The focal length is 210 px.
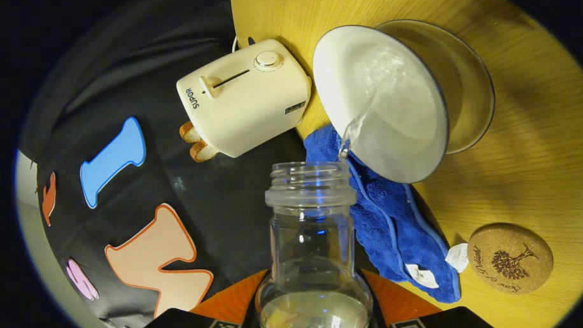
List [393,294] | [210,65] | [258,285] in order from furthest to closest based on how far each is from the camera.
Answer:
[210,65] > [258,285] > [393,294]

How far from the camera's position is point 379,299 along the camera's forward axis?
78 millimetres

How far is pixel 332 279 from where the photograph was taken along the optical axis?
0.079m

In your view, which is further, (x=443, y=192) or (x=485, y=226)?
(x=443, y=192)

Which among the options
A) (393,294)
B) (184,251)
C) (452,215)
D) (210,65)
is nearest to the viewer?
(393,294)

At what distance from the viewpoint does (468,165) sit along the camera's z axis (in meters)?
0.115

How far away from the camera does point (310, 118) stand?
1.189 feet

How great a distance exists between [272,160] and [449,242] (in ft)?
1.214

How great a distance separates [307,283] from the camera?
78 millimetres

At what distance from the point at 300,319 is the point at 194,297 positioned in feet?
1.417

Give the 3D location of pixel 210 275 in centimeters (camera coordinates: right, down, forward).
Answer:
(-18.6, 26.3, 35.5)

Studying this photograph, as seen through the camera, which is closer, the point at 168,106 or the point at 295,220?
the point at 295,220

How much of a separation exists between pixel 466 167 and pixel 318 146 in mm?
193

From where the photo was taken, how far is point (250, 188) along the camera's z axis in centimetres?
41.9

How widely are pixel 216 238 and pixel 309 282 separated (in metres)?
0.368

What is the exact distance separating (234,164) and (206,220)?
14.8 centimetres

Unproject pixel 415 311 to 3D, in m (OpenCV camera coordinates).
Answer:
(0.058, 0.078, 0.058)

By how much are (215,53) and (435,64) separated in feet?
1.491

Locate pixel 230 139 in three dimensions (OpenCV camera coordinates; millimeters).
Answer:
(-81, -39, 263)

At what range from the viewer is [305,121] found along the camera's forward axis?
1.270 ft

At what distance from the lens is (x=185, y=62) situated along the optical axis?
0.362 m

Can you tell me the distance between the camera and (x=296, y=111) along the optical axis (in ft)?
1.001
